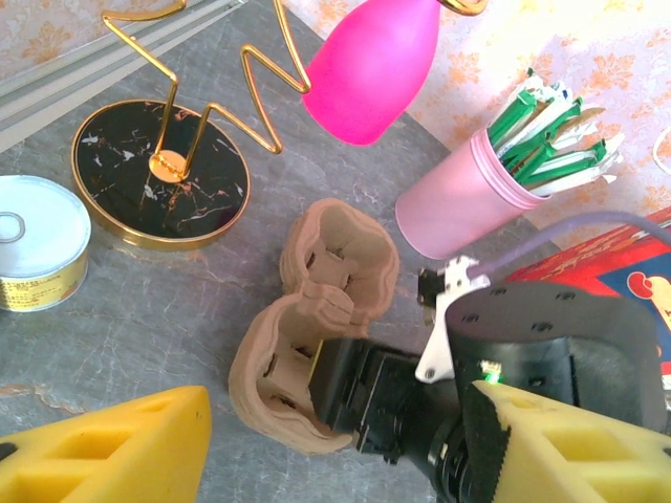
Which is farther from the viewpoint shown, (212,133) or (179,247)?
(212,133)

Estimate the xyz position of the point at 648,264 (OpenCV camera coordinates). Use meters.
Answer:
(0.268, 0.010, 0.343)

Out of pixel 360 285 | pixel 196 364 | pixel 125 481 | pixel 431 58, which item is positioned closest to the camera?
pixel 125 481

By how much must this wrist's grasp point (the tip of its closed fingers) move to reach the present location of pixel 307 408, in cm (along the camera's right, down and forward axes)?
(-2.0, 9.1, 23.9)

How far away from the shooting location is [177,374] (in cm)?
32.5

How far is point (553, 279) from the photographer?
409mm

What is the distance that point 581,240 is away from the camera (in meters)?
0.72

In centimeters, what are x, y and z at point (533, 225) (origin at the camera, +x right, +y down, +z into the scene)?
(35.5, -4.7, 71.8)

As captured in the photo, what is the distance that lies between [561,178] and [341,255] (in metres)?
0.25

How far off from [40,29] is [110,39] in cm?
6.8

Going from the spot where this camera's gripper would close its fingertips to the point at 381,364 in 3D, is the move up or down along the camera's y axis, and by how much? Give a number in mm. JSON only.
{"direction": "down", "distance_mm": 30}

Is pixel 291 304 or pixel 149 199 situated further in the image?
pixel 149 199

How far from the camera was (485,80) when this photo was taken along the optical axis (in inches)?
23.96

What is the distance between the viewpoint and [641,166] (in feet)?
1.98

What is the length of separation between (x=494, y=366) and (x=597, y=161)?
0.36m

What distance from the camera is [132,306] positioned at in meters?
0.33

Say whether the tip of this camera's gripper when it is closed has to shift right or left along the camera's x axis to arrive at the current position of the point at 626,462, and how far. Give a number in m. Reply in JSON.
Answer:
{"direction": "right", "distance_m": 0.042}

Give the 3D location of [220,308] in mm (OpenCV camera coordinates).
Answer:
(-98, 50, 367)

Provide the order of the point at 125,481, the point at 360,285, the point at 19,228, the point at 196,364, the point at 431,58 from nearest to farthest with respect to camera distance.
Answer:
the point at 125,481
the point at 19,228
the point at 431,58
the point at 196,364
the point at 360,285

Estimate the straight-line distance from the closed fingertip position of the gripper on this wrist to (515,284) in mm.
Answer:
124

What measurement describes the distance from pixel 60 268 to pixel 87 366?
0.08 meters

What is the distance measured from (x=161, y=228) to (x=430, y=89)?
19.17 inches

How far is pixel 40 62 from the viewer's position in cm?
41.3

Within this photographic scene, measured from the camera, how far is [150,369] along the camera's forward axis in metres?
0.32

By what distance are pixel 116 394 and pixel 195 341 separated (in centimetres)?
6.9

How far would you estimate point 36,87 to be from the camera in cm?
38.9

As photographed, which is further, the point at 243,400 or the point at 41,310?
the point at 41,310
